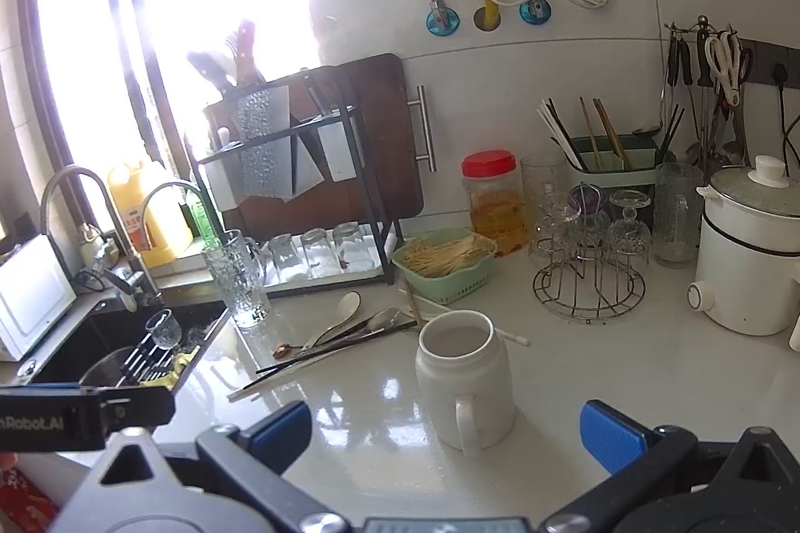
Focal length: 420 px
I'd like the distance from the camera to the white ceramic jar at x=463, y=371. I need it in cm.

Roughly 35.6 cm from the viewpoint.

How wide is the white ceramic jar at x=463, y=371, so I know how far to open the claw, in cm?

8.4 cm wide.

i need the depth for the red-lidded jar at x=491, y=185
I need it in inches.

The red-lidded jar at x=491, y=185 sits about 26.9 in away.

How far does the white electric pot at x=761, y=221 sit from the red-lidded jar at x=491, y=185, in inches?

Looks like 17.1 in.

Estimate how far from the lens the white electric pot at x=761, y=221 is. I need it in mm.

It's 371 mm away.

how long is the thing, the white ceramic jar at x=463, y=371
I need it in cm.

I'd say 14.3 cm.

